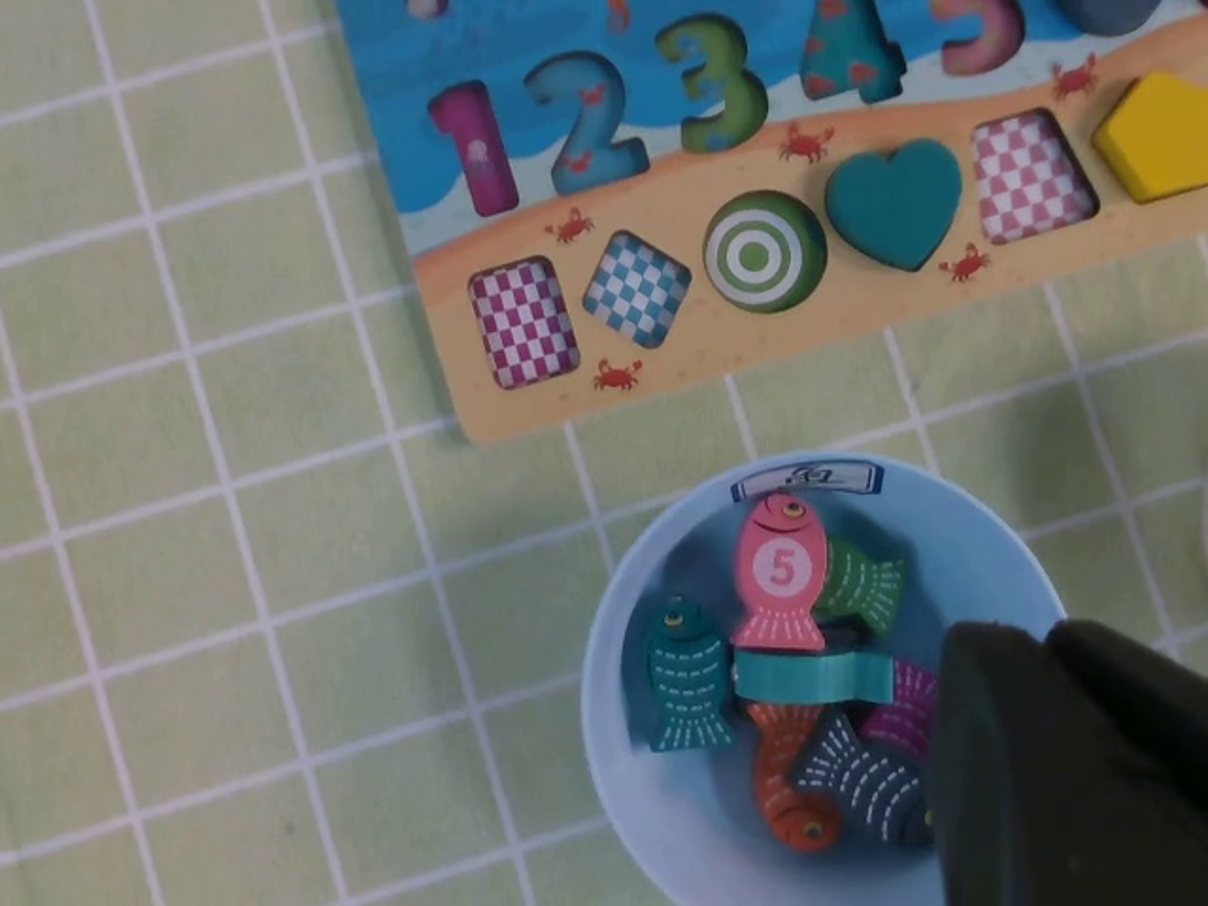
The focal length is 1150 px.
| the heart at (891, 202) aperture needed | 4 cm |
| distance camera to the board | 34 cm |
